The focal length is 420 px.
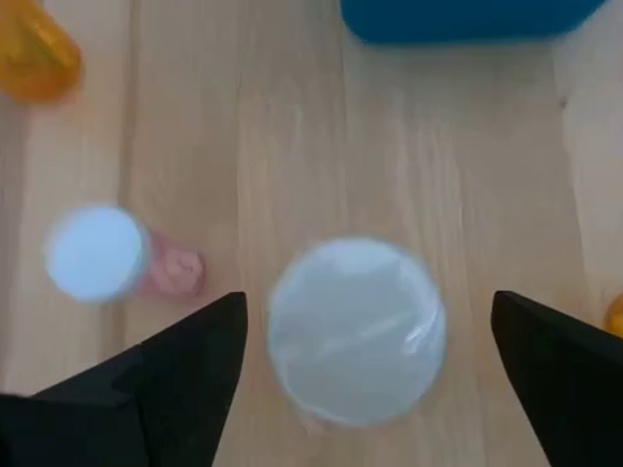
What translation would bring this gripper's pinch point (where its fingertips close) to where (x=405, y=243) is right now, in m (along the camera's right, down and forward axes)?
(0.023, -0.015, 0.061)

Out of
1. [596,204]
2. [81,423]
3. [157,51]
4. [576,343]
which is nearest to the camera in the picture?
[81,423]

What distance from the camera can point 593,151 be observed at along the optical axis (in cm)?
17.1

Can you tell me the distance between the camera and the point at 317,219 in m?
0.174

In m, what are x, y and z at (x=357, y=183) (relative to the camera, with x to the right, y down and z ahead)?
(0.020, -0.021, 0.175)

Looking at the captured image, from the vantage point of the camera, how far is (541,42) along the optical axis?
18.2 cm

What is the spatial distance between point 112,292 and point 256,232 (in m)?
0.071

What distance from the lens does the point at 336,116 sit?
7.16 inches

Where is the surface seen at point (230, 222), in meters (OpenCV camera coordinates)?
(-0.033, -0.005, 0.176)

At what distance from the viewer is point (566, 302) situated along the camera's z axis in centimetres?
16.1

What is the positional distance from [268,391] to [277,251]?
5.5 centimetres

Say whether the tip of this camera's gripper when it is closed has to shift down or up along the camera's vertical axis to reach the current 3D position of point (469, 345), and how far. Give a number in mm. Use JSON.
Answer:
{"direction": "down", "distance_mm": 25}

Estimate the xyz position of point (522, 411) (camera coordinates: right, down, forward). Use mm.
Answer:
(80, 67, 154)

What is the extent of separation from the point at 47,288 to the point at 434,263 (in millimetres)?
158

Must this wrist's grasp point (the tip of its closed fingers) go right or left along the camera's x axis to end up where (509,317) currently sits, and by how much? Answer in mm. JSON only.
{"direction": "right", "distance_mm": 31}

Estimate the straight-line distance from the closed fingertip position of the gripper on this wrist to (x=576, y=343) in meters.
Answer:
0.049

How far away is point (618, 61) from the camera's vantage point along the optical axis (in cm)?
17.8

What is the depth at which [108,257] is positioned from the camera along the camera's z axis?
114 millimetres

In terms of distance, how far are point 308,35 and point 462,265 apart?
122 millimetres

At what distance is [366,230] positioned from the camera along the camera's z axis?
17.1cm

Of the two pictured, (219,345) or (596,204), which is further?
(596,204)

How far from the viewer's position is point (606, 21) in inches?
7.17

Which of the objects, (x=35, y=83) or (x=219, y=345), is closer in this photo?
(x=219, y=345)

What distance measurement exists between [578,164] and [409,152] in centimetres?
7.1

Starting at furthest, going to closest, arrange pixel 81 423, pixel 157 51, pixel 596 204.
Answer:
pixel 157 51, pixel 596 204, pixel 81 423

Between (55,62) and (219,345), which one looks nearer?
(219,345)

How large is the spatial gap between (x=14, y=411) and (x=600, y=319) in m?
0.185
